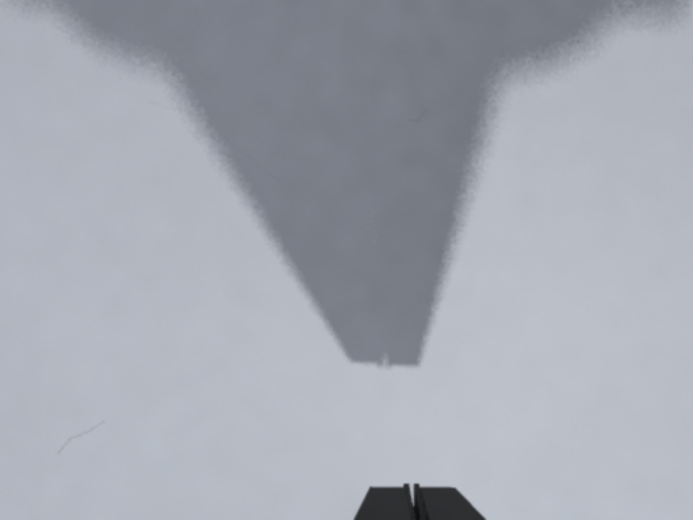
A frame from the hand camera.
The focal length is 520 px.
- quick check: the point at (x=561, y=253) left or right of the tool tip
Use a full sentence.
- To bring the tool in line with the point at (x=561, y=253), nudge it right.
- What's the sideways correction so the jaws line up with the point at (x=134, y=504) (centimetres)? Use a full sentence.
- Compared with the fingertips, the point at (x=134, y=504) sits off to the side by 8.4 cm to the left.
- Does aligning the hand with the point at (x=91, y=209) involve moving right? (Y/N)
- N.
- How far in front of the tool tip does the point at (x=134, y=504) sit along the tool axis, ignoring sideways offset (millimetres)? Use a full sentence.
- Measured along the approach axis, the fingertips are short of the point at (x=134, y=504) by 58 mm.
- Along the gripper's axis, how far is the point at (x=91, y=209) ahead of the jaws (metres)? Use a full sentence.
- The remaining forward travel before the fingers are even with the point at (x=91, y=209) is 0.022 m.
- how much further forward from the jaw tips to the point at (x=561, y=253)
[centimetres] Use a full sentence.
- Ignoring sideways offset, the point at (x=561, y=253) is ahead of the fingertips along the tool axis by 1.7 cm.
